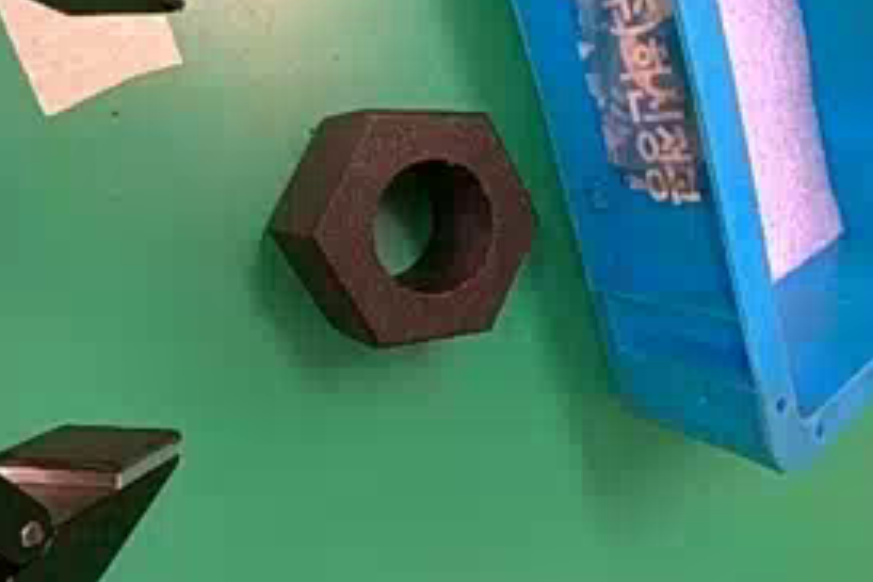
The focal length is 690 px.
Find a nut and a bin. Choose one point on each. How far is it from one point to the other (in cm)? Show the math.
Nut: pixel (343, 190), depth ≈ 23.8 cm
Bin: pixel (711, 119), depth ≈ 25.6 cm
Difference across the image ≈ 13.5 cm
Depth difference = 25.6 − 23.8 = 1.8 cm
Straight-line distance = √(difference across the image² + depth difference²) = √(13.5² + 1.8²) = 13.6 cm
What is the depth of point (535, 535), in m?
0.35
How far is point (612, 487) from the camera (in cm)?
38.2
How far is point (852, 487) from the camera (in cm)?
51.6
